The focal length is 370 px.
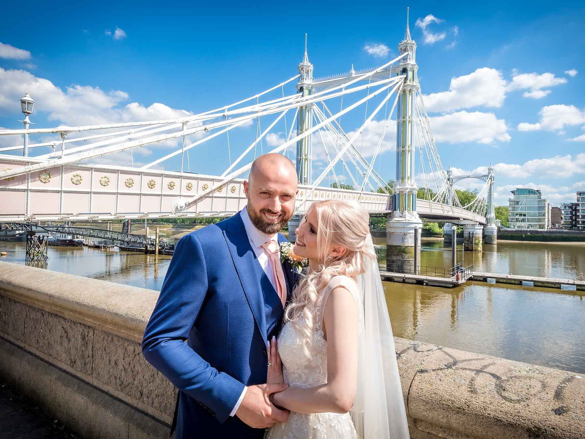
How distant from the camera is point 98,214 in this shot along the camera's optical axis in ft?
35.6

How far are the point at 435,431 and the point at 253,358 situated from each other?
637mm

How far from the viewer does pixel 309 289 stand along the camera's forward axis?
46.0 inches

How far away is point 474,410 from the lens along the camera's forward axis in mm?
1054

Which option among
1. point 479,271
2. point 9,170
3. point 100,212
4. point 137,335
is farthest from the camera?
point 479,271

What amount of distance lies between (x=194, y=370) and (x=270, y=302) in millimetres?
308

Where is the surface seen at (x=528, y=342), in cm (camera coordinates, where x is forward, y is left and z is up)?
(1038, -688, -358)

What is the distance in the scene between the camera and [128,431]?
175 cm

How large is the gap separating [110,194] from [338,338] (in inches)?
453

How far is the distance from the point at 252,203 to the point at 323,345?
1.74 feet

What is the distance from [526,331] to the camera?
11330mm

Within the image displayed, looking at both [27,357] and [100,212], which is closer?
[27,357]

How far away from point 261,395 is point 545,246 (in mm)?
49570

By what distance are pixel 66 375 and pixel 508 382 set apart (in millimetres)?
2209

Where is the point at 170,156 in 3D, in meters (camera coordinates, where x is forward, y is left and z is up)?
(13.72, 4.53, 2.32)

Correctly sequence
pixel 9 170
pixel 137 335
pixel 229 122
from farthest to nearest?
1. pixel 229 122
2. pixel 9 170
3. pixel 137 335

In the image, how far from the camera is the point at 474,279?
19080mm

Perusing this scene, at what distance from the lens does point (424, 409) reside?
3.77ft

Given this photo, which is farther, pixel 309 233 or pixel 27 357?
pixel 27 357

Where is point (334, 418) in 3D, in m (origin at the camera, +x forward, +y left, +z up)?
(1.18, -0.14, -0.64)

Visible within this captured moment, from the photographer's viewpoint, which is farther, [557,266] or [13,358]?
[557,266]

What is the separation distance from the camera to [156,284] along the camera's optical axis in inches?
751

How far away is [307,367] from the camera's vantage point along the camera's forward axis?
46.6 inches
